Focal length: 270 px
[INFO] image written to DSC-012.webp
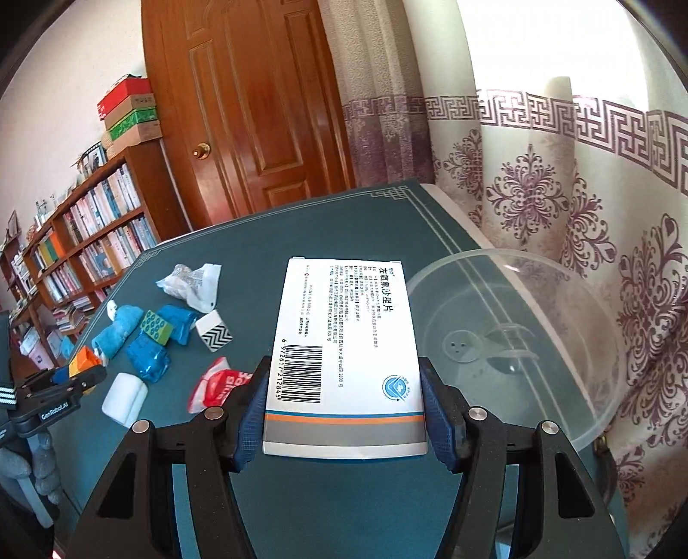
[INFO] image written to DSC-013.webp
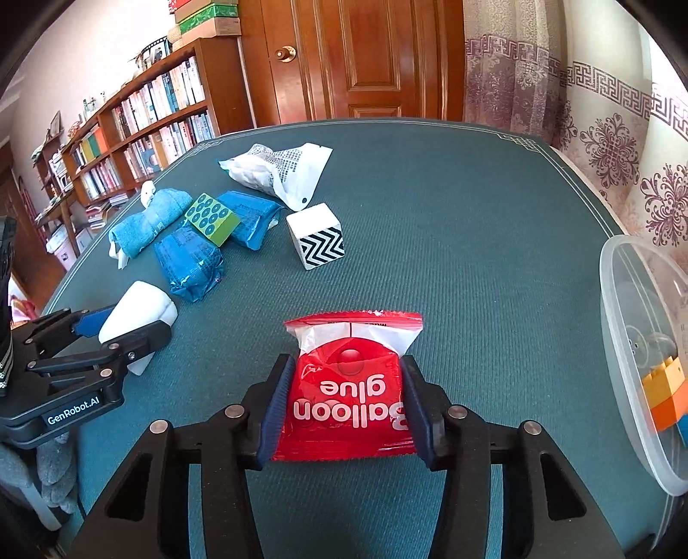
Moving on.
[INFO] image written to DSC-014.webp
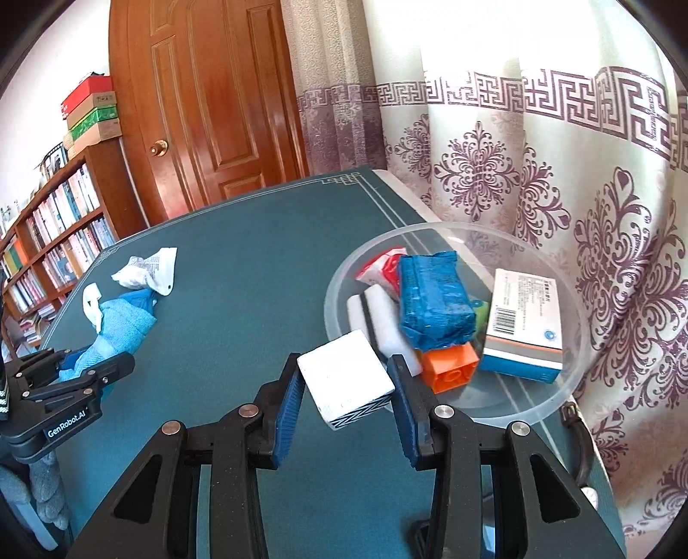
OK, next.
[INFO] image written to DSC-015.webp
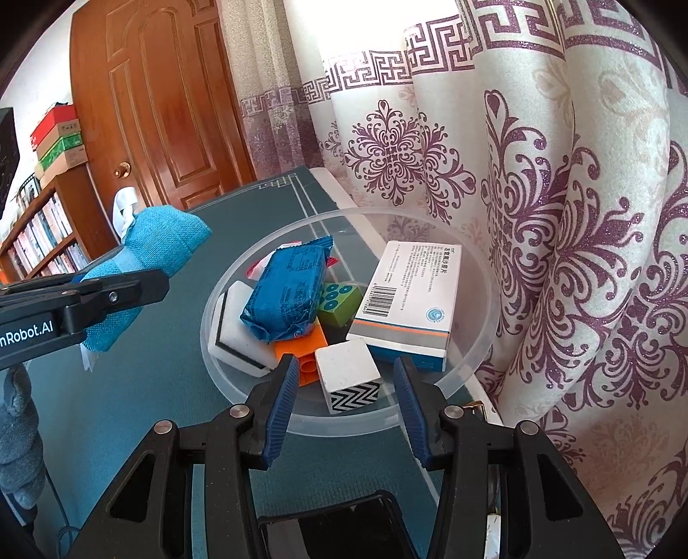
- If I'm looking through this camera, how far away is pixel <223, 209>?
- The camera sees pixel <223, 209> at a depth of 46.6 centimeters.
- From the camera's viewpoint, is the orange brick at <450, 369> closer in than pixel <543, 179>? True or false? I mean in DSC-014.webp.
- True.
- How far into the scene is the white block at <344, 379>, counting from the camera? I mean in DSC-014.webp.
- Seen from the camera, the white block at <344, 379> lies at a depth of 9.7 centimeters.
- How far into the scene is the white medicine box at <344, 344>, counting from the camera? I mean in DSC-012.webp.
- The camera depth at the white medicine box at <344, 344> is 11.0 centimeters.
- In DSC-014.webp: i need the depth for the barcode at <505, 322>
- The camera is separated from the barcode at <505, 322> by 17.0 centimeters.
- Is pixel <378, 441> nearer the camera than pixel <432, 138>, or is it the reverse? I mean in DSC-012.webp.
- Between pixel <378, 441> and pixel <432, 138>, the one that comes first in depth is pixel <378, 441>.
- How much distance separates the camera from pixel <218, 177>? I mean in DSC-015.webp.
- Measured from the camera, pixel <218, 177> is 92.3 centimeters away.
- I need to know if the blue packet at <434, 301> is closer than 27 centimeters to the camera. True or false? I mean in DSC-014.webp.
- True.
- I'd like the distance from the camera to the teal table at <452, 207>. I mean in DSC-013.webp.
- The estimated depth of the teal table at <452, 207> from the camera is 21.6 centimeters.
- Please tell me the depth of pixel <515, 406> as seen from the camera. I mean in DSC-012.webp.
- The depth of pixel <515, 406> is 15.9 centimeters.
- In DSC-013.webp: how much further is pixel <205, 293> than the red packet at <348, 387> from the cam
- The additional distance from the camera to pixel <205, 293>, beyond the red packet at <348, 387>, is 7.9 centimeters.
